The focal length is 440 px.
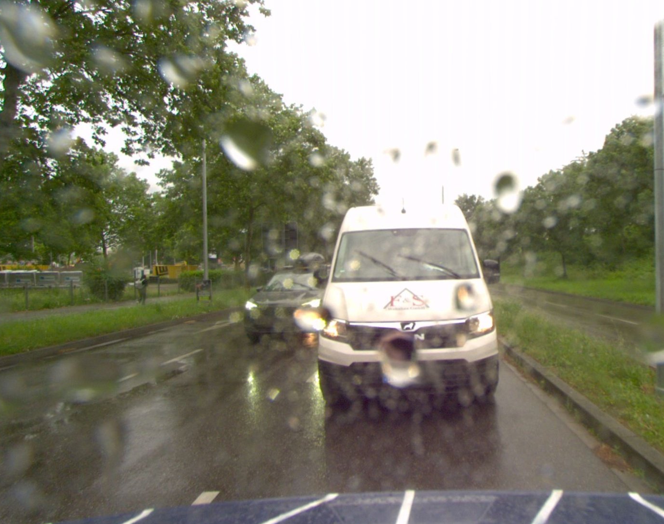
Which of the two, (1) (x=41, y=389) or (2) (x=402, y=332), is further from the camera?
(1) (x=41, y=389)

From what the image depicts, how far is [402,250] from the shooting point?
21.1ft

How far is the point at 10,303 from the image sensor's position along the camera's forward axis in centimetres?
2143

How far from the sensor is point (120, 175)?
152 feet

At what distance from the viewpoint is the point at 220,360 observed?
899 centimetres

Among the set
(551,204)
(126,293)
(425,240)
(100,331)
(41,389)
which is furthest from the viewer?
(551,204)

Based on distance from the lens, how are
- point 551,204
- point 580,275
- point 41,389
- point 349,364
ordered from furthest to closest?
point 580,275 → point 551,204 → point 41,389 → point 349,364

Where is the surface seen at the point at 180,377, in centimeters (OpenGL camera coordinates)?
(-240, -192, -777)

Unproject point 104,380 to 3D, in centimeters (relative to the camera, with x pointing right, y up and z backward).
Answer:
(-358, -196, -791)

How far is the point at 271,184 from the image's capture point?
2523cm

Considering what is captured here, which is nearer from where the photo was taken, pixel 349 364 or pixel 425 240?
pixel 349 364

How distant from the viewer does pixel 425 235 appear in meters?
5.73

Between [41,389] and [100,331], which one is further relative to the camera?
[100,331]

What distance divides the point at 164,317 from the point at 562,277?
33564 mm

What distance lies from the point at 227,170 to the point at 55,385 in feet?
69.1

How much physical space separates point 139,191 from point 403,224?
147 ft

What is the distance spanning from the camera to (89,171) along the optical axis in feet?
50.0

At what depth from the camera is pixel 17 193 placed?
13.3 metres

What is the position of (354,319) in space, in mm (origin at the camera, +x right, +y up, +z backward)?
(280, -591, -4505)

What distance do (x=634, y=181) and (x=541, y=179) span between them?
18019 millimetres

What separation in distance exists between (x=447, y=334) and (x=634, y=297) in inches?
745

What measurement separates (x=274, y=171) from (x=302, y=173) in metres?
1.37

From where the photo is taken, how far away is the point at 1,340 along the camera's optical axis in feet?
37.0
